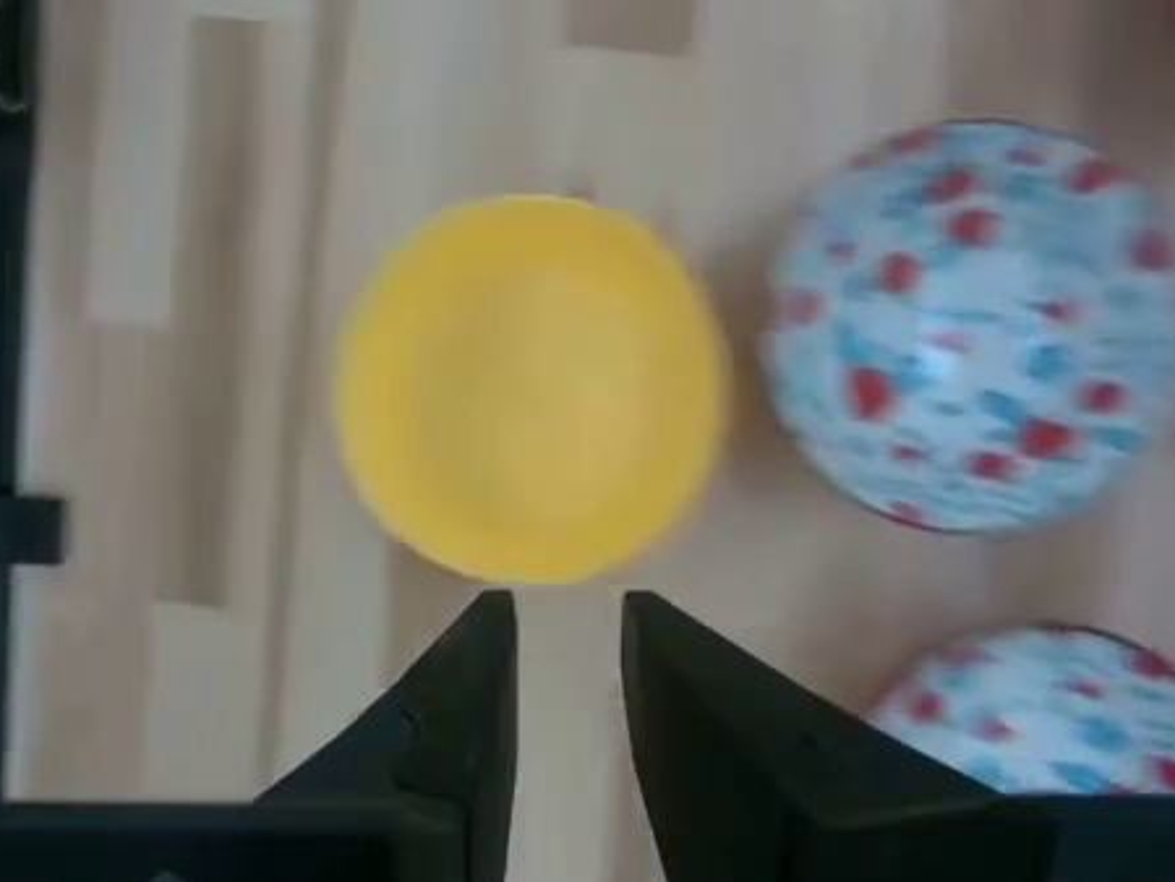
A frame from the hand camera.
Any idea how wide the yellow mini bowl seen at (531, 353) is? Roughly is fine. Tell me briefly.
Probably around 119 mm.
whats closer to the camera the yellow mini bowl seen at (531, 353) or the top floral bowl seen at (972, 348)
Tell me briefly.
The top floral bowl.
